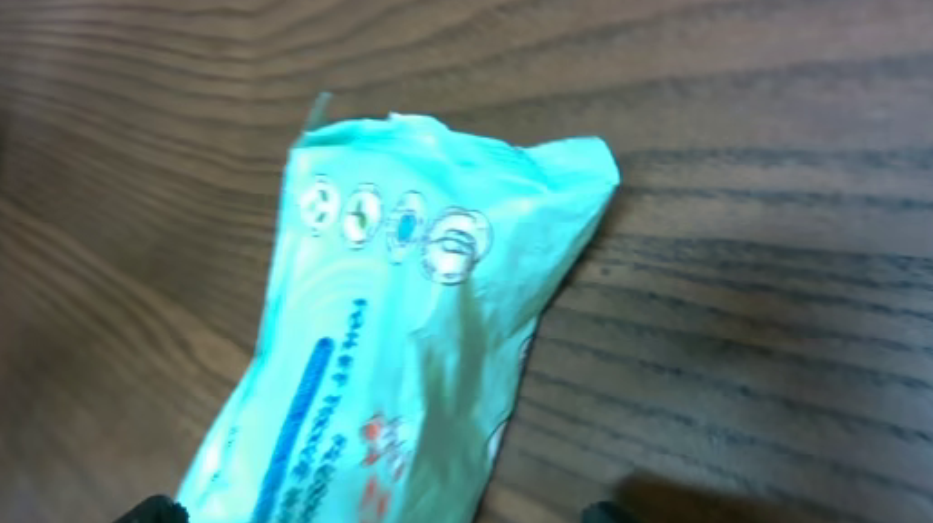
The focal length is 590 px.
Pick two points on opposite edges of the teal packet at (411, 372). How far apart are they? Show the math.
Physical size: about 6.1 cm
Endpoints: (264, 312), (509, 413)
Size in pixels = sqrt((509 - 264)^2 + (413 - 312)^2) = 265 px
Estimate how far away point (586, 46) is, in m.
0.126
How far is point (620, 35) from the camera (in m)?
0.122
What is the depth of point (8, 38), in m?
0.300
